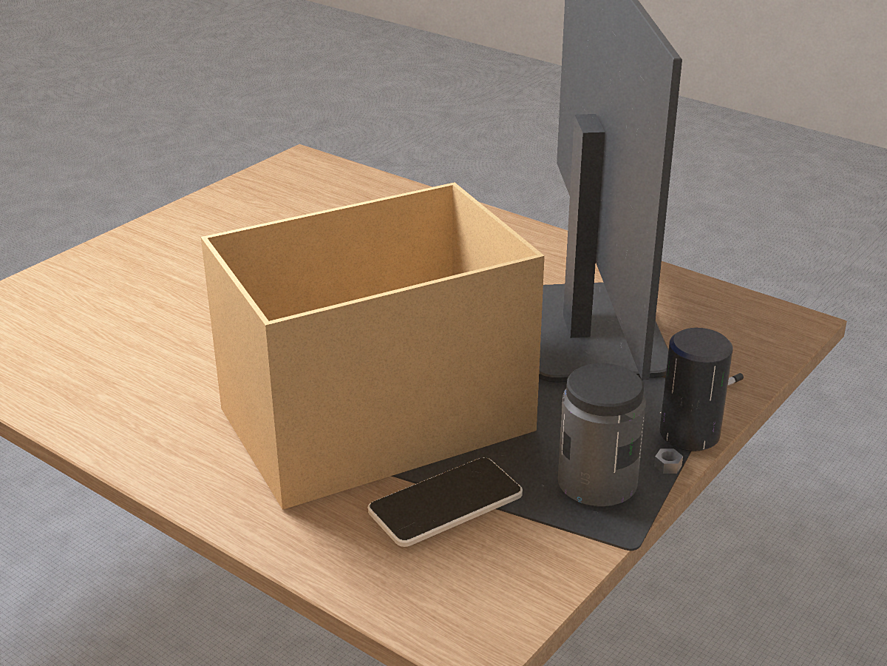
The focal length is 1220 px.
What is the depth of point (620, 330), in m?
1.519
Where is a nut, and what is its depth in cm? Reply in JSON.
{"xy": [668, 461], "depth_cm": 128.7}
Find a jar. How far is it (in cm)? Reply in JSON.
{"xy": [601, 434], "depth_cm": 119.0}
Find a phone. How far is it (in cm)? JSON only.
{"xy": [444, 501], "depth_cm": 124.0}
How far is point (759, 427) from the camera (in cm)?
140.4
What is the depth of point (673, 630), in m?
2.097
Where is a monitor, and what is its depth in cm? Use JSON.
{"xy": [612, 189], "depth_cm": 134.5}
